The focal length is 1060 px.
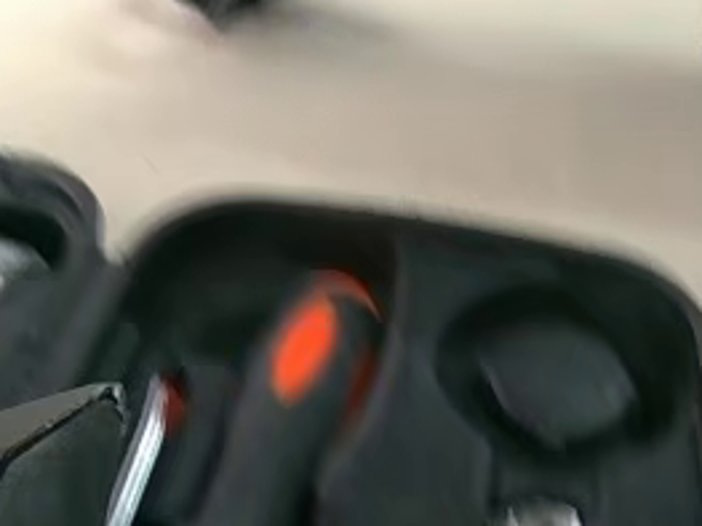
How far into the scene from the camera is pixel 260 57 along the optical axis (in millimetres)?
362

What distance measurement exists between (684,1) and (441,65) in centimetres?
10.6

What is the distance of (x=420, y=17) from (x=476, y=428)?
20.0cm

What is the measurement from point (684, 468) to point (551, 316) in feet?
0.18

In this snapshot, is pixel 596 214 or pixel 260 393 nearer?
pixel 260 393

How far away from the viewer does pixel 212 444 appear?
22.5cm

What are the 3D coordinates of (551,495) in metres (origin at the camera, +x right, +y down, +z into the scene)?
(0.041, 0.048, 0.214)

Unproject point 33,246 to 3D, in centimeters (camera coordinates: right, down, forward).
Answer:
(-8.1, -0.4, 27.6)

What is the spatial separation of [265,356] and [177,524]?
0.141ft

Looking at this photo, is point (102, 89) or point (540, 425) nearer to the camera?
point (540, 425)

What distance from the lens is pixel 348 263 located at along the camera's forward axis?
0.875 ft

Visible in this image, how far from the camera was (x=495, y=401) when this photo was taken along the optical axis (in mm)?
232

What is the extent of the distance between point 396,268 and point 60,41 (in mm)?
170

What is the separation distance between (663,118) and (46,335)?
209 millimetres

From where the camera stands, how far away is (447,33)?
1.231 feet

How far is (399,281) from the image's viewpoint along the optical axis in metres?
0.25

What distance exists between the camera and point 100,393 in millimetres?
100

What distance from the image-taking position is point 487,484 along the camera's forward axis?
211mm

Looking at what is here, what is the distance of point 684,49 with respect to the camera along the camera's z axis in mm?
374

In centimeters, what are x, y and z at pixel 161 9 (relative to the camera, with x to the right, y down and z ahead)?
(-6.5, -8.8, 38.0)
